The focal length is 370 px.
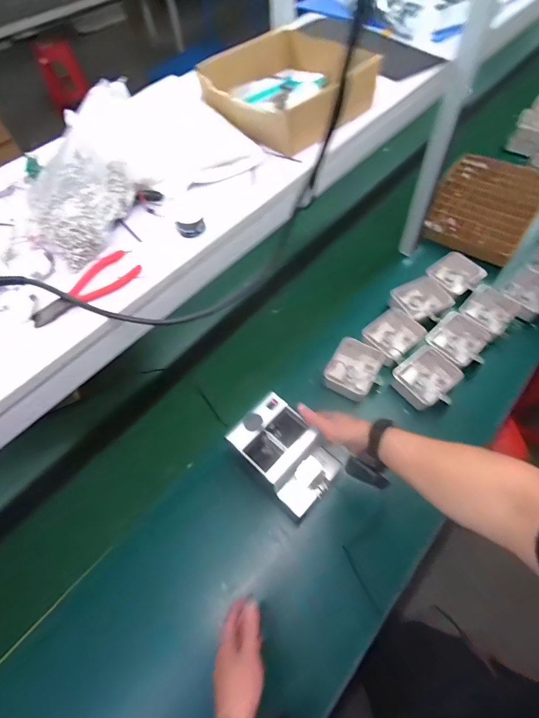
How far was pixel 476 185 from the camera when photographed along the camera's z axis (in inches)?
44.68

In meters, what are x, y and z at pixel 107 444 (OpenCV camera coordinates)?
(-0.348, 0.185, 0.790)

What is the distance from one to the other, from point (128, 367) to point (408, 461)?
0.625 metres

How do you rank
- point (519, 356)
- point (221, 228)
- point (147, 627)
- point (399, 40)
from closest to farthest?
point (221, 228) < point (399, 40) < point (519, 356) < point (147, 627)

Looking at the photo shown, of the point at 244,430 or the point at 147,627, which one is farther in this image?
the point at 147,627

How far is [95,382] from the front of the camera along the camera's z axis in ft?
2.646

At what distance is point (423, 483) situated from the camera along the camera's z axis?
46.8cm

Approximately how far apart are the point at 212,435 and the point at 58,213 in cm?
58.1

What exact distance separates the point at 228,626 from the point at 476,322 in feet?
2.644

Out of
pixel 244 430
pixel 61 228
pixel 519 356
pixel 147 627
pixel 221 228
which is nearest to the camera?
pixel 61 228

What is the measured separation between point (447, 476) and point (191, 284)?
399mm

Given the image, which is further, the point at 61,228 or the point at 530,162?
the point at 530,162

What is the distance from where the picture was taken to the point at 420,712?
0.476 m

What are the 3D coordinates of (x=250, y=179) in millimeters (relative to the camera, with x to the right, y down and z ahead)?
(-26, -256, 524)

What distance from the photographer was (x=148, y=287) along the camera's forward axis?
0.433 metres

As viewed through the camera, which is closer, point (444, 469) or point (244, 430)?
point (444, 469)

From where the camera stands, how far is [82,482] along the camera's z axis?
0.753m

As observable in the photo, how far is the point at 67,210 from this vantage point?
431 mm

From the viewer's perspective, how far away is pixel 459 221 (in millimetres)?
1036

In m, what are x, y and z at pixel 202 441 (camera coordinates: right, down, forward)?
(-0.159, 0.194, 0.868)

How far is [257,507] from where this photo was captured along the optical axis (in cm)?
85.4

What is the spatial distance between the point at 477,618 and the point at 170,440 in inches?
28.36

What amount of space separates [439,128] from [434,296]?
1.211 ft
